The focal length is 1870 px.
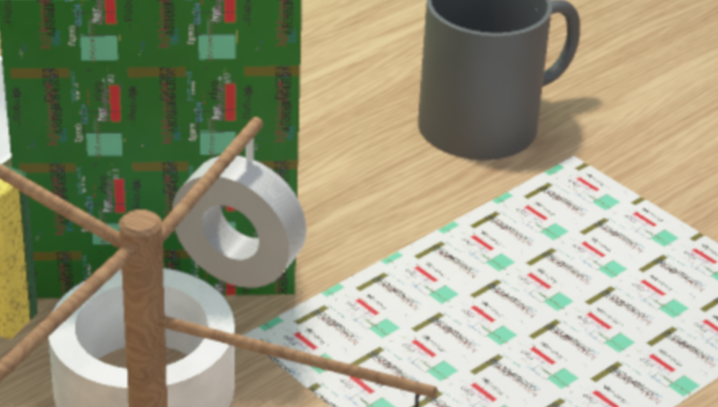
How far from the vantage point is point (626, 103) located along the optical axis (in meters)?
1.35

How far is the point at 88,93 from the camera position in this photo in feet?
3.49

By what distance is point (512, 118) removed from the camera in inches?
50.17

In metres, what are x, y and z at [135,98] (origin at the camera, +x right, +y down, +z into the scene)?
(-0.127, -0.060, 1.069)

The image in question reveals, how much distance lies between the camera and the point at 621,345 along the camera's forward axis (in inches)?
44.84

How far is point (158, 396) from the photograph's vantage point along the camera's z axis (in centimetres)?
87.9

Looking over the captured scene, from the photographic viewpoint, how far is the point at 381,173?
1.27 m

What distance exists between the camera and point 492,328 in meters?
1.15

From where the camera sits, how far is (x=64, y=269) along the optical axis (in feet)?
3.74

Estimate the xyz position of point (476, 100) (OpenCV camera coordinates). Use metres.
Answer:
(0.079, -0.069, 1.261)

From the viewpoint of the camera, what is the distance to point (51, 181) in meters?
1.10

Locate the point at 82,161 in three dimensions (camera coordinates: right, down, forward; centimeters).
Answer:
(-16.2, -2.4, 109.2)
